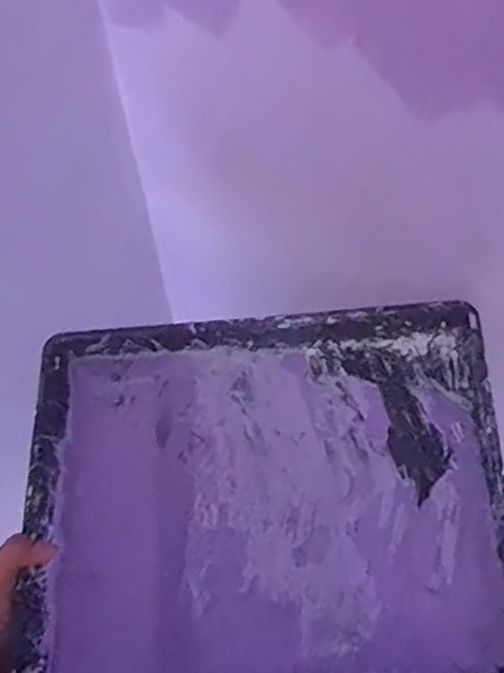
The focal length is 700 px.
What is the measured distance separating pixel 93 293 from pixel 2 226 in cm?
9.0

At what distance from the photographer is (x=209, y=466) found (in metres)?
0.56

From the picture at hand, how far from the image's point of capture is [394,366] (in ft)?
1.86

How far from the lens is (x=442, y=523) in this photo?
1.652ft

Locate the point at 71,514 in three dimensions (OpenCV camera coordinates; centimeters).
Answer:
(-14.5, 14.4, 57.2)

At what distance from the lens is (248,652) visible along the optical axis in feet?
1.63

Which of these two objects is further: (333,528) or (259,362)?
(259,362)

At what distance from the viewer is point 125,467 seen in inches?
22.75

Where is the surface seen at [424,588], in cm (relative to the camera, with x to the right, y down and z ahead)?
(12.2, 17.8, 48.7)

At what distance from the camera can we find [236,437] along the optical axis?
568mm

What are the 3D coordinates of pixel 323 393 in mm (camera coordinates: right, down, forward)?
(59, 47, 570)

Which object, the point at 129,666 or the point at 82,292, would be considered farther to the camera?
the point at 82,292

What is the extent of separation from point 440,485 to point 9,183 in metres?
0.39

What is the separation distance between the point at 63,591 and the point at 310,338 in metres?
0.28

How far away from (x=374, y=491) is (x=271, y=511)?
81 millimetres

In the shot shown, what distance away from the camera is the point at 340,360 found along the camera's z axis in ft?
1.90

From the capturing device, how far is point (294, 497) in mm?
541

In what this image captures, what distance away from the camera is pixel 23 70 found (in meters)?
0.48

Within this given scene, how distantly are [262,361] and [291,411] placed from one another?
0.05m

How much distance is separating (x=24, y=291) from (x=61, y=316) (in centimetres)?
3.6

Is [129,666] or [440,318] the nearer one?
[129,666]
